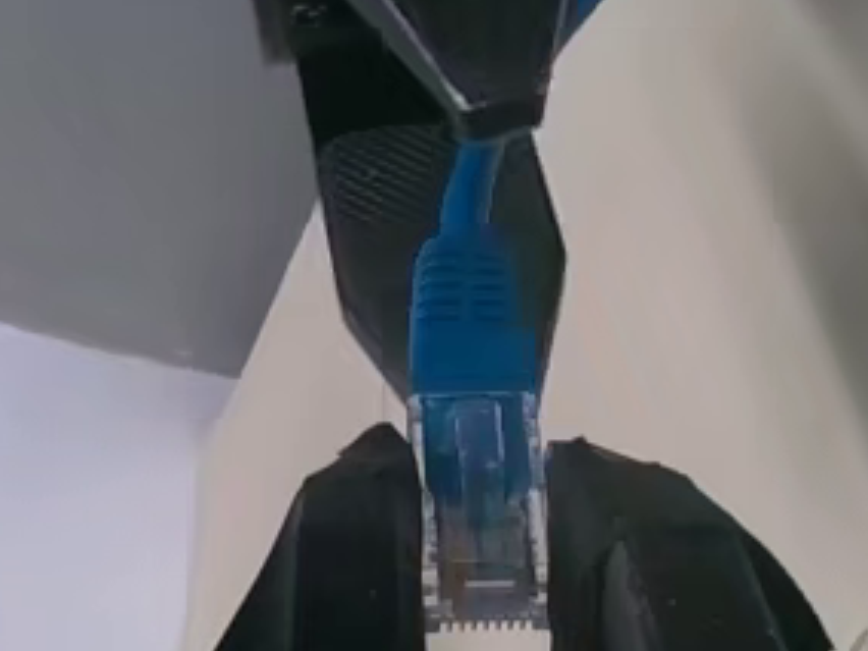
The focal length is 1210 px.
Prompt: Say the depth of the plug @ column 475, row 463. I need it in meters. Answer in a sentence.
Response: In camera coordinates, the plug @ column 475, row 463 has a depth of 0.10 meters.

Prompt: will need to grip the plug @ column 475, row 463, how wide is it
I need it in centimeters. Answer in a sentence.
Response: For the plug @ column 475, row 463, the width is 1 centimeter.

